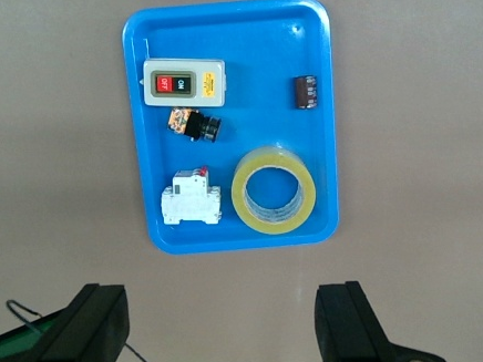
> To pick up the blue tray, how wide is it across?
My estimate is 26.3 centimeters.
> For a two-finger grasp, how wide is the tape at (271, 221)?
Somewhere near 10.9 centimeters.
